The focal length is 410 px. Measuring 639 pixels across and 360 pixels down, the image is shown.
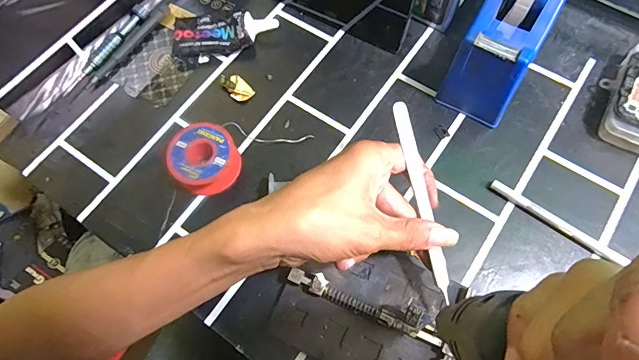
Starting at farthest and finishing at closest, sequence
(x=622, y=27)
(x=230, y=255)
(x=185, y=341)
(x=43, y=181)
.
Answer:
1. (x=185, y=341)
2. (x=622, y=27)
3. (x=43, y=181)
4. (x=230, y=255)

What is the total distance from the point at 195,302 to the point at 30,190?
106.1 cm

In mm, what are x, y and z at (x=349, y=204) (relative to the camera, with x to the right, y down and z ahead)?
(18, 14, 242)

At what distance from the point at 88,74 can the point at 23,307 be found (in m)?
0.21

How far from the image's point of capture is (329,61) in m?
0.39

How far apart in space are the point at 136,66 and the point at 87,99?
0.05 m

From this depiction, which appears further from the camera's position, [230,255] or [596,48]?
[596,48]

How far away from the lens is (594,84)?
0.37 metres

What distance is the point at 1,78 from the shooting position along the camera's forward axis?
1.132ft

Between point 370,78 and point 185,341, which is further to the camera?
point 185,341

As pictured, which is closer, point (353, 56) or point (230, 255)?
point (230, 255)

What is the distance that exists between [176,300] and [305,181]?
118mm

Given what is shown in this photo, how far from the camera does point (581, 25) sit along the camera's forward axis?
39.6cm

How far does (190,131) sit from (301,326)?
0.578 ft

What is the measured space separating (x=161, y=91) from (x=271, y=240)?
22.6cm

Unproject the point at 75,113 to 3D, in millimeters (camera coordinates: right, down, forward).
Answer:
(-222, -60, 376)

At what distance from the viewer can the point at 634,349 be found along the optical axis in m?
0.07

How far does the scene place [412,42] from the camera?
0.40 metres

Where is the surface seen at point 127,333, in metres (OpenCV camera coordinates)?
(-0.131, 0.105, 0.282)

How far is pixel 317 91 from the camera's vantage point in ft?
1.25

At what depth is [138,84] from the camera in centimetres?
38.8

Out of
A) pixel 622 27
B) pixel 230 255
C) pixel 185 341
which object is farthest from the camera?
pixel 185 341

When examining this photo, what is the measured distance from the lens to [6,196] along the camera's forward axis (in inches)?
41.30
